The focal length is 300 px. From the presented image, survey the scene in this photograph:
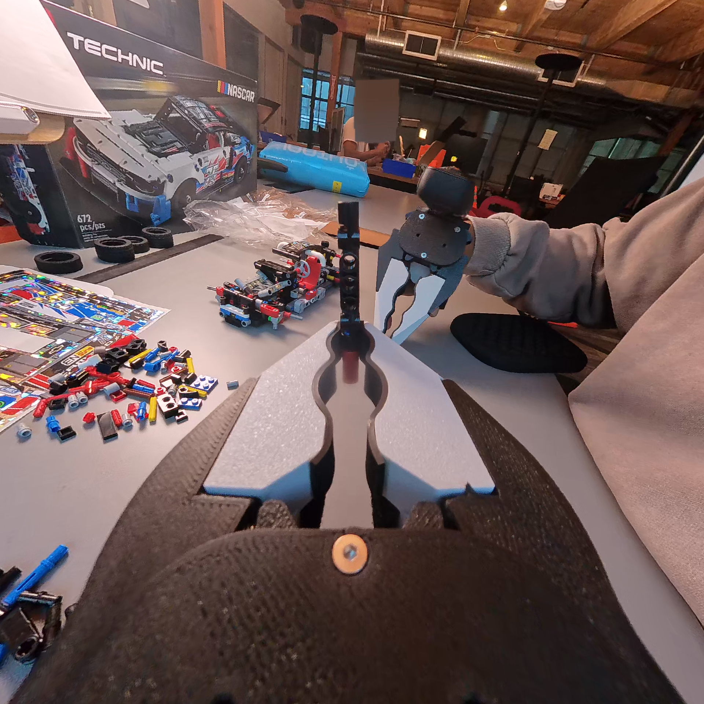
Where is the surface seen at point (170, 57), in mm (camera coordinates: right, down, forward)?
(-270, -437, 439)

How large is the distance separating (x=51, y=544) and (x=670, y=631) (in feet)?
1.12

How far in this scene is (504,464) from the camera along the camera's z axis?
2.74 inches

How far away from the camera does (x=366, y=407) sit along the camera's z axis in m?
0.28

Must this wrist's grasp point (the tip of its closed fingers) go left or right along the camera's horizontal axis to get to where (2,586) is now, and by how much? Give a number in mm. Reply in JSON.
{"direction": "left", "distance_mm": 158}

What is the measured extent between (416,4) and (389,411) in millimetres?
7689

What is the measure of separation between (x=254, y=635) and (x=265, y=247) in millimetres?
573

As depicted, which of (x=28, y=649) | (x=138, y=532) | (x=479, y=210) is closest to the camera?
(x=138, y=532)

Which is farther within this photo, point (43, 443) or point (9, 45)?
point (9, 45)

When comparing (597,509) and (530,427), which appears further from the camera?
(530,427)

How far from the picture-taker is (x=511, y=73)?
16.347 feet

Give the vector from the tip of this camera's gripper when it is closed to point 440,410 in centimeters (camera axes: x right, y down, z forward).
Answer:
(2.5, 3.1, -6.8)

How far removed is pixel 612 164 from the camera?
106.6 cm

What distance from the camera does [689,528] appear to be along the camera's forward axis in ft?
0.61

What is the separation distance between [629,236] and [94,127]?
27.05 inches

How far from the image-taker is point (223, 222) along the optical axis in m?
0.52

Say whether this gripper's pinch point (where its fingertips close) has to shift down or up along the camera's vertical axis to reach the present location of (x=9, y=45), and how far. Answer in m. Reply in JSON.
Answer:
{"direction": "up", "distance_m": 0.255}

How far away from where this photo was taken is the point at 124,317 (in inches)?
12.43

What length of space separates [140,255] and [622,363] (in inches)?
24.43

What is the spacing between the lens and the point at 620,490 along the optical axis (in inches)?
9.22

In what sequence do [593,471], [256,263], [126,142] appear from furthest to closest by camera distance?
[126,142] > [256,263] > [593,471]

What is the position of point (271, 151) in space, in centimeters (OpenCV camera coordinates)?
(-27.2, -67.8, 100.2)

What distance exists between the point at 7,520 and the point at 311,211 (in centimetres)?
68.2

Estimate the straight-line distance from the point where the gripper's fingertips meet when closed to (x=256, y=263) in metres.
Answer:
0.27

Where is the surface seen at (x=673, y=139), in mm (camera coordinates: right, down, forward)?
(5296, -3498, 4862)

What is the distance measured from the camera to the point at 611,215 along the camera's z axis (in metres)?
0.96

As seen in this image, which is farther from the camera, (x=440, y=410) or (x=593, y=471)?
(x=593, y=471)
